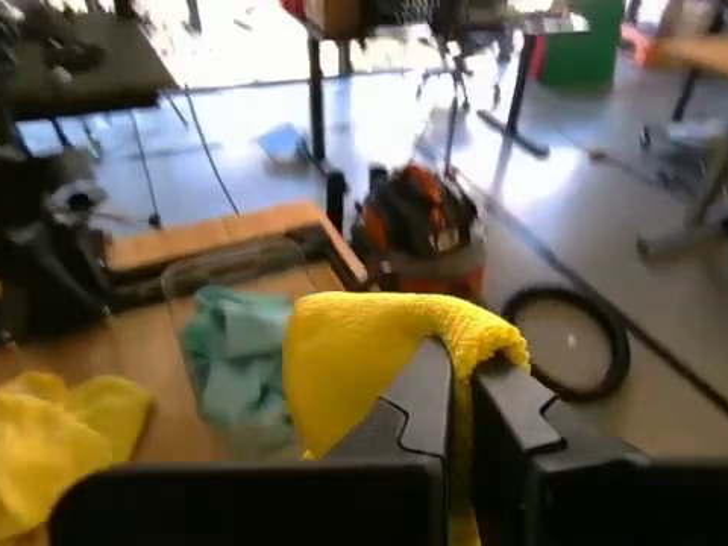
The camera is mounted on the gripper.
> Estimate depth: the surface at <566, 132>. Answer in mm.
3503 millimetres
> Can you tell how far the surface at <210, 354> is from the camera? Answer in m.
0.533 metres
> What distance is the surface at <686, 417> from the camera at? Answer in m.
1.572 metres
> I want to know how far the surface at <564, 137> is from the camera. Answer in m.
3.430 metres
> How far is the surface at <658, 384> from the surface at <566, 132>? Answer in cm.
235.6 centimetres
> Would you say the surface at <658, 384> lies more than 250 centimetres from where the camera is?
No
